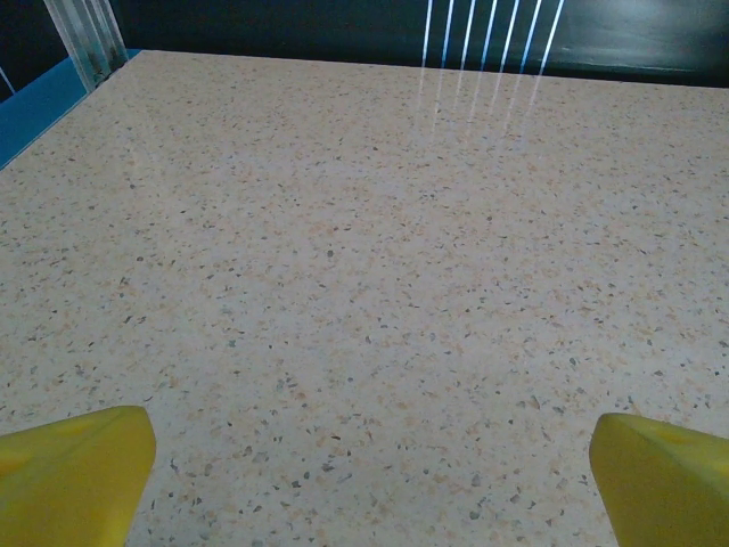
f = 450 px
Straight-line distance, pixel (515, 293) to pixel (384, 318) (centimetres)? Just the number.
6.7
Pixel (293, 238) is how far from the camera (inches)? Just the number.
9.6
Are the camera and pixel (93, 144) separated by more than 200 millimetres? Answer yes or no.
Yes
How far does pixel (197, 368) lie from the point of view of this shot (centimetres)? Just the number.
18.8
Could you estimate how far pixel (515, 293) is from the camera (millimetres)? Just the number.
219
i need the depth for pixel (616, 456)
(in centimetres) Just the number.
8.3
